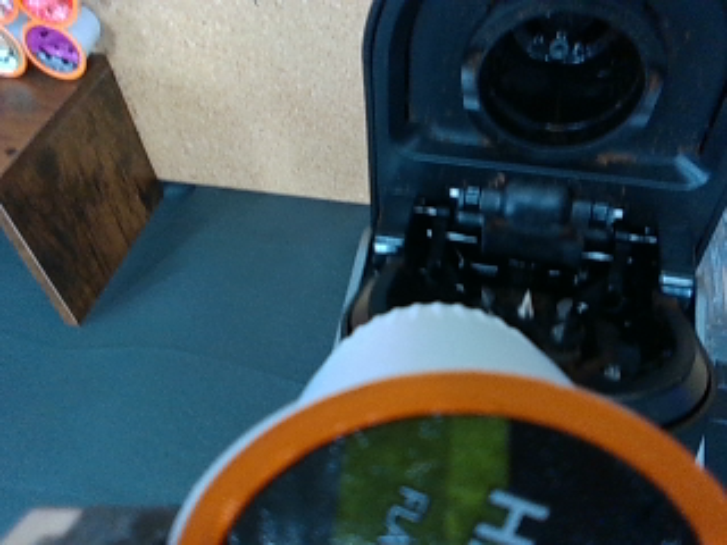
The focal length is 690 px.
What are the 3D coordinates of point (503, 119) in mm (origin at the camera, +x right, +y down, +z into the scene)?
(42, -49, 226)

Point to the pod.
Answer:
[455,455]

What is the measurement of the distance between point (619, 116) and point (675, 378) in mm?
83

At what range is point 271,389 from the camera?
519mm

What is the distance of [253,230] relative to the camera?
63.5 centimetres

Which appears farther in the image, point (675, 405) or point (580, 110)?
point (580, 110)

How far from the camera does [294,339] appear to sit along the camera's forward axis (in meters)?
0.548

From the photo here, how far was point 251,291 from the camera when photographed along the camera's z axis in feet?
1.920

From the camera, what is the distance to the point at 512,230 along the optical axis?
0.772ft

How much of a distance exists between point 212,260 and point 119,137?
0.446 ft

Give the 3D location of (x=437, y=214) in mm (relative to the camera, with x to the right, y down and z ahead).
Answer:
(23, -21, 257)

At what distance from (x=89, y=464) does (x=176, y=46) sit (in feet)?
1.073

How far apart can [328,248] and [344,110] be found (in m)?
0.121

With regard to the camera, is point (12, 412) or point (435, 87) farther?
point (12, 412)

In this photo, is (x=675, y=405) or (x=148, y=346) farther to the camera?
(x=148, y=346)

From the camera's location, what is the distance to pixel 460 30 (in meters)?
0.208

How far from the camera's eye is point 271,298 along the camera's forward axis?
0.578 m

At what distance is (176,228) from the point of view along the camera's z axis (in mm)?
651
